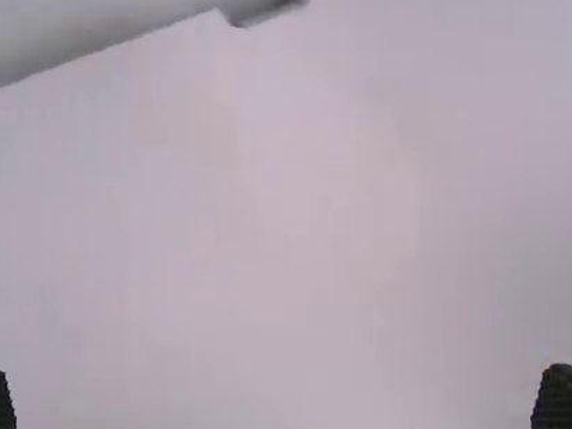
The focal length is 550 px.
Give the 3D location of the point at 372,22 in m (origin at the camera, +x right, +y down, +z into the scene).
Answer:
(0.067, -0.150, 0.421)

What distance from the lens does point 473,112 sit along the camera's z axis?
379 mm

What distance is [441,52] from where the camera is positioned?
0.407 m

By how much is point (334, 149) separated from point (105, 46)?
209 mm

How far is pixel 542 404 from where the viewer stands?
9.6cm

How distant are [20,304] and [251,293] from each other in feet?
0.434

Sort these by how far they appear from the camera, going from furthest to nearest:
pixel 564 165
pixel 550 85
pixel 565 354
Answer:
1. pixel 550 85
2. pixel 564 165
3. pixel 565 354

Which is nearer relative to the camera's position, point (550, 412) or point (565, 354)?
point (550, 412)

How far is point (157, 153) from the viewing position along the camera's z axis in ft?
1.179

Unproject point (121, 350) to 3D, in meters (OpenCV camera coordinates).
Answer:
(-0.090, 0.074, 0.297)

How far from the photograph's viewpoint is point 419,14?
42.7cm

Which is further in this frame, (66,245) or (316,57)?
(316,57)

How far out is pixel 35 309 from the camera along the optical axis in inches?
12.07

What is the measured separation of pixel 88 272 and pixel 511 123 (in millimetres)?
294

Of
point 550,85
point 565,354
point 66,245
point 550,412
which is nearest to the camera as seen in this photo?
point 550,412

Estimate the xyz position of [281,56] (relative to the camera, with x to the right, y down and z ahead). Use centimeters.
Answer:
(-0.3, -11.8, 40.4)

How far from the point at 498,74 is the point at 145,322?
299mm

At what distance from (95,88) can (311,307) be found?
0.732 feet

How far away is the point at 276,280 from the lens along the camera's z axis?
1.040ft

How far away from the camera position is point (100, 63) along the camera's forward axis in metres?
0.399

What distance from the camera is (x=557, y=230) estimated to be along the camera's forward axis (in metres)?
0.335

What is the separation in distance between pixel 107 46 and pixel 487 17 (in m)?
0.303

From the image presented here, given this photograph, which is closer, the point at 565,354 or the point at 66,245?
the point at 565,354
